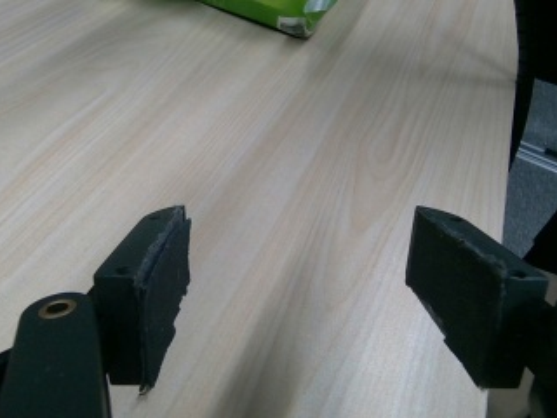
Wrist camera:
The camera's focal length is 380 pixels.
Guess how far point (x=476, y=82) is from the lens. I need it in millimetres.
276
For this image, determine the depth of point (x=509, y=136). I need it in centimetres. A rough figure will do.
25
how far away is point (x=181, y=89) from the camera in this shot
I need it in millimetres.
225
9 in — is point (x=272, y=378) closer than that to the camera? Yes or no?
yes
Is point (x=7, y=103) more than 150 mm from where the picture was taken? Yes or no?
yes
